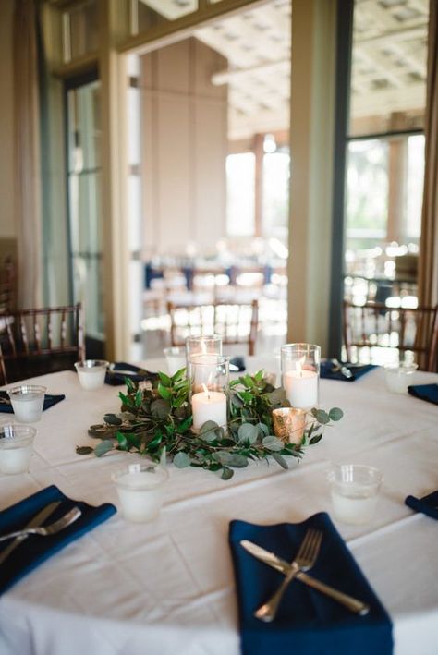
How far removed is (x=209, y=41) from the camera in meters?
9.29

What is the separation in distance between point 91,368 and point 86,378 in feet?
0.12

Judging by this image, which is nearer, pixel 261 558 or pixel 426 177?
pixel 261 558

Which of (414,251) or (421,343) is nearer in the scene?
(421,343)

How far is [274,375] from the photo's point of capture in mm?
1854

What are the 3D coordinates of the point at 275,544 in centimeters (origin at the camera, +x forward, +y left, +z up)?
(102, -9, -36)

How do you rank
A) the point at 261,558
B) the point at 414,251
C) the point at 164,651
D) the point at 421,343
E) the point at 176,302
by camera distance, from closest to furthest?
the point at 164,651
the point at 261,558
the point at 421,343
the point at 414,251
the point at 176,302

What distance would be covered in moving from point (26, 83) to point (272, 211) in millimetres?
8675

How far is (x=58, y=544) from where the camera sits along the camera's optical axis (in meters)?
1.01

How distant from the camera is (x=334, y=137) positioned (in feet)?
11.4

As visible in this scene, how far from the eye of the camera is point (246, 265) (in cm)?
748

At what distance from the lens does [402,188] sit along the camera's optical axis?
623 centimetres

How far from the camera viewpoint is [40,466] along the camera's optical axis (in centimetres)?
139

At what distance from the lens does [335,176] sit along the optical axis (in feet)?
11.5

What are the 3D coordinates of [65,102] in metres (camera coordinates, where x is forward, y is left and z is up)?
(5.54, 1.36, 2.00)

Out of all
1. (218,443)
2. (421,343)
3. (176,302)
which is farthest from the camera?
(176,302)

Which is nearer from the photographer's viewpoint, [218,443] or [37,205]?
[218,443]

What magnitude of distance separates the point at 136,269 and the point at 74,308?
7.10 feet

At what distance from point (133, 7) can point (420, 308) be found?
3351 millimetres

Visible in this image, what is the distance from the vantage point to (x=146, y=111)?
889 cm

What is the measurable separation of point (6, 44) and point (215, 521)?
19.3 feet

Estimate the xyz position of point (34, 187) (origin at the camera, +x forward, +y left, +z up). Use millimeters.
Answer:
(5508, 1624, 1237)

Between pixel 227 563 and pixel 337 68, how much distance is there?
10.1 ft
